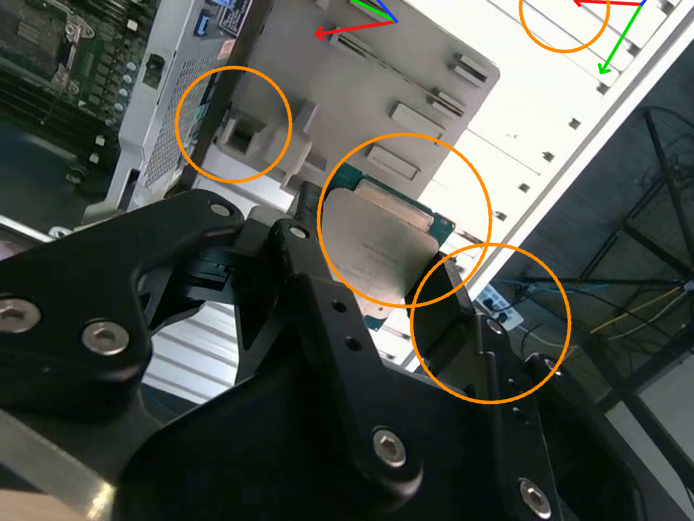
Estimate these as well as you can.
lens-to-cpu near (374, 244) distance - 14.3 centimeters
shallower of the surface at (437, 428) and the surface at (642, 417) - the surface at (437, 428)
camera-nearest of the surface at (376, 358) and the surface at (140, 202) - the surface at (376, 358)
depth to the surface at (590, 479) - 9.0 centimeters
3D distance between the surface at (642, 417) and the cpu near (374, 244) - 149.6 centimeters
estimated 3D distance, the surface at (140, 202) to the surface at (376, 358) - 31.9 centimeters
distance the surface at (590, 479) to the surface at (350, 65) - 39.4 centimeters
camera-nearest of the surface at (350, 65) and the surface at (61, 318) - the surface at (61, 318)
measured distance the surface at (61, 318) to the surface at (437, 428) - 6.4 centimeters
